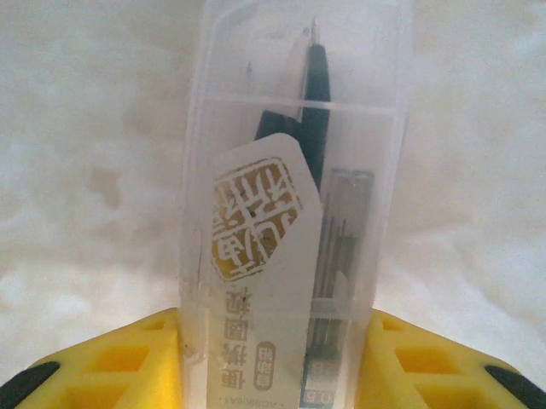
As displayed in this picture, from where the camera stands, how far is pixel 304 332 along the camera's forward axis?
0.254ft

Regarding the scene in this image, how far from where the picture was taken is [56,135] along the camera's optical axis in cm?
10.5

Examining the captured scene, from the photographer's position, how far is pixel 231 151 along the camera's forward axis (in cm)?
7.6

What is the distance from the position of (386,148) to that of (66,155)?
10.0cm

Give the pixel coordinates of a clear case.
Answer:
[281, 213]

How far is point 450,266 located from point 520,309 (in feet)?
0.10

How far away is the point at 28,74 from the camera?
102 mm

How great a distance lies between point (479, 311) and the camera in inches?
4.41

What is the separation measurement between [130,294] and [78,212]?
32 millimetres

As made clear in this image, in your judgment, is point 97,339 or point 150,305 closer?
point 97,339

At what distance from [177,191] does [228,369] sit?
0.06 metres

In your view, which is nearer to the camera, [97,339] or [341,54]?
[97,339]

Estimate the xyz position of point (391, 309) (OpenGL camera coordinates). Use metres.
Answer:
(0.042, -0.035, -0.113)

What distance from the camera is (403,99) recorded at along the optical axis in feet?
0.33

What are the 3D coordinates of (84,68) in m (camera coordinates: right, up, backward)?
(-0.056, 0.042, -0.101)

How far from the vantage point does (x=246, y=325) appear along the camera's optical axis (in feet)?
0.25

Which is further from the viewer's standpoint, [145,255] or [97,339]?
[145,255]

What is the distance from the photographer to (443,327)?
0.11 metres
